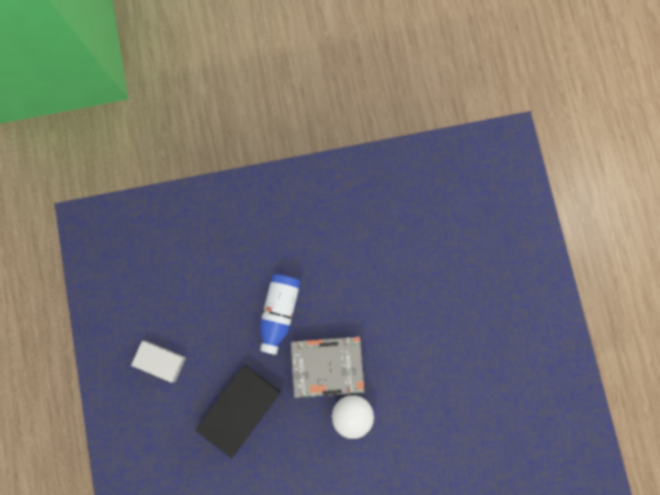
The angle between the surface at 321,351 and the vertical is 90 deg.
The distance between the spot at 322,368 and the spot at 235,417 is 7 inches.
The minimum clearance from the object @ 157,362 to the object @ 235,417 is 3 inches.
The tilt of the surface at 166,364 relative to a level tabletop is 0 deg.
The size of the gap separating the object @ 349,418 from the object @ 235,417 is 4 inches.
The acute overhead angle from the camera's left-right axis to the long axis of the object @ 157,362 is 22 deg.
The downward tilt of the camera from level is 81 deg.
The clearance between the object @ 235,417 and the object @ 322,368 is 1 inch.
